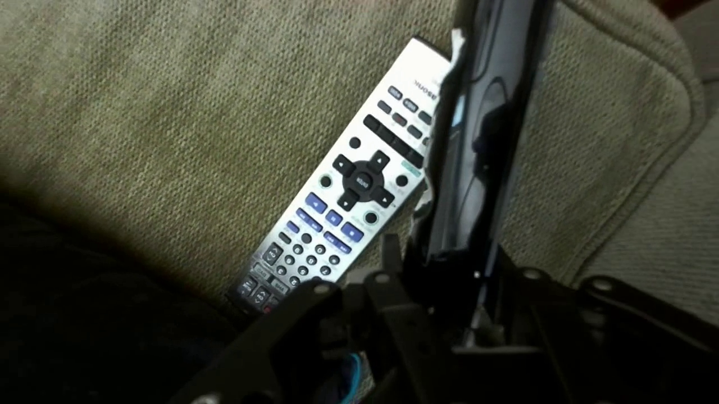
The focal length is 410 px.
**camera to the spot at <529, 23> distance pls
In centimeters, please.**
12.3

**Can you measure the spot at <249, 161> to the spot at <529, 23>? In centimeters, please.**
17.9

**Which one is farther, camera-wise: the spot at <249, 161> or the spot at <429, 383>?**
spot at <249, 161>

**I'd like the distance from the camera to the spot at <334, 92>. In centimeters, please.**
24.0

**I want to know how far the spot at <205, 309> is from the camera. In centimeters, please.**
24.1

